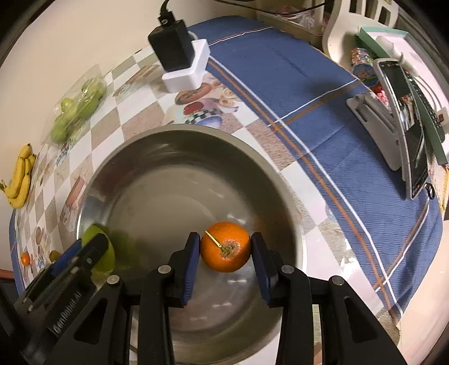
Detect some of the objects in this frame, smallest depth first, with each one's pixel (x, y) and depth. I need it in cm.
small orange fruit: [234, 251], 10.9 cm
large metal bowl: [163, 185], 17.4 cm
white power strip: [190, 78], 18.6 cm

